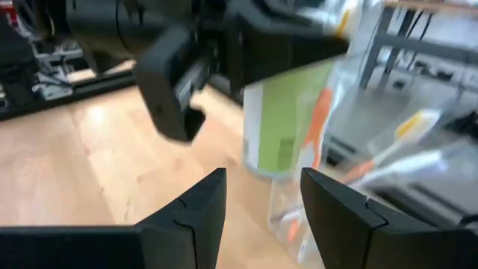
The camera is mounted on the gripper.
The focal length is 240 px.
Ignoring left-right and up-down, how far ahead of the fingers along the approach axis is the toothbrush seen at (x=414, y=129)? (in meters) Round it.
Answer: approximately 0.08 meters
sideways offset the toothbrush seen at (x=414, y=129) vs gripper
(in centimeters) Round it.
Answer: right: 12 centimeters
